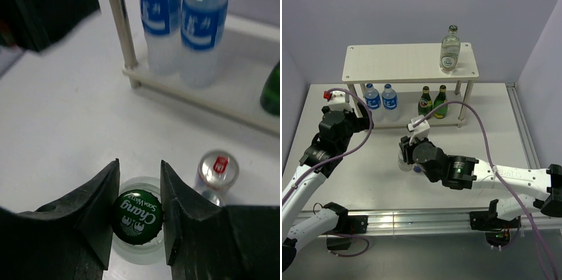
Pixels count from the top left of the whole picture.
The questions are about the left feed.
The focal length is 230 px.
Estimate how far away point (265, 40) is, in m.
0.473
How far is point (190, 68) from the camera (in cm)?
39.8
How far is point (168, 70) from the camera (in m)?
0.449
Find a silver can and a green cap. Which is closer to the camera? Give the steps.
Silver can: pixel (218, 169), depth: about 29.6 cm
Green cap: pixel (138, 218), depth: about 10.8 cm
Compare the depths: 10.8 < 29.6
Answer: green cap
